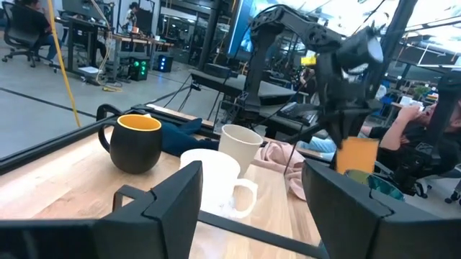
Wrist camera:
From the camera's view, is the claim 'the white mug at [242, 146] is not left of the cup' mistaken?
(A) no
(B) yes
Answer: (A) no
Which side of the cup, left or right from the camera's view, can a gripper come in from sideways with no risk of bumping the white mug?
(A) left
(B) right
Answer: (A) left
